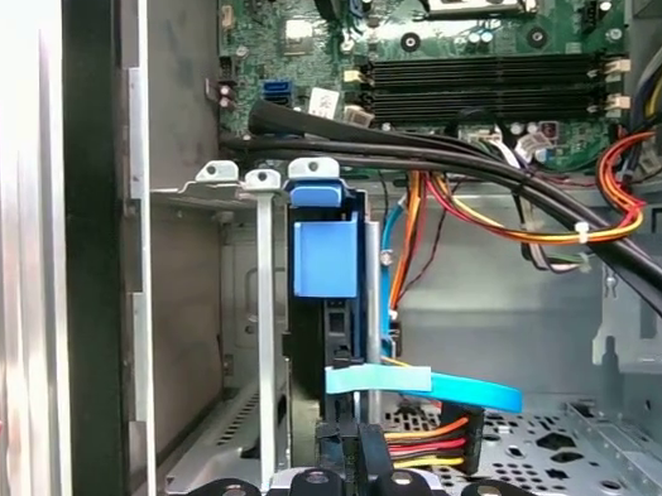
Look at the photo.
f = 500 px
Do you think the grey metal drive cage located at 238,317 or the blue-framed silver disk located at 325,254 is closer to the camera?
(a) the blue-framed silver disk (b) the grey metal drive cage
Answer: (a) the blue-framed silver disk
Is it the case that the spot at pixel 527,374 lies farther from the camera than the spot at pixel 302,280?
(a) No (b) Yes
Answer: (b) Yes
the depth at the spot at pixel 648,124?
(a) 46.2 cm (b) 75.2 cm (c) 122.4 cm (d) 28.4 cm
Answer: (d) 28.4 cm
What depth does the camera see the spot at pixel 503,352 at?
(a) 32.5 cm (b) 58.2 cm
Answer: (a) 32.5 cm
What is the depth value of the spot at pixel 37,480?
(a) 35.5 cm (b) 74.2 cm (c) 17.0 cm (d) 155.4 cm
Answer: (a) 35.5 cm
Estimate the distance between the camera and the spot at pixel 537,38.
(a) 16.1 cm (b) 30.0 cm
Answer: (b) 30.0 cm
